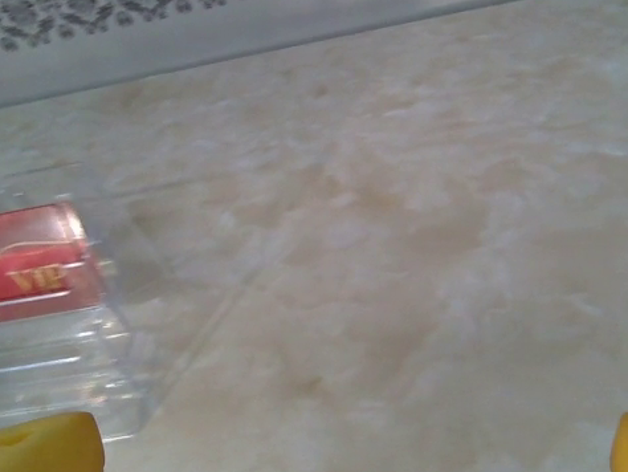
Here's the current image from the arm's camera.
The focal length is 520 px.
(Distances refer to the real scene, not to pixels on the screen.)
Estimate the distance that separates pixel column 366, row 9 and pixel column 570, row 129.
254 mm
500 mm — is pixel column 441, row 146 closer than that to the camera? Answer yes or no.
Yes
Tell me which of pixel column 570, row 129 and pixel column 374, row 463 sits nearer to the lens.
Pixel column 374, row 463
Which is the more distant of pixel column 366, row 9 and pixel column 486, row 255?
Pixel column 366, row 9
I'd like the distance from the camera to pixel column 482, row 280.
280 mm
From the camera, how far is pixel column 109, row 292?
271 mm
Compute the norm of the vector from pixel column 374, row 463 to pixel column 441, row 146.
216 mm
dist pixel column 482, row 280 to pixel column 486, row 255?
18 mm
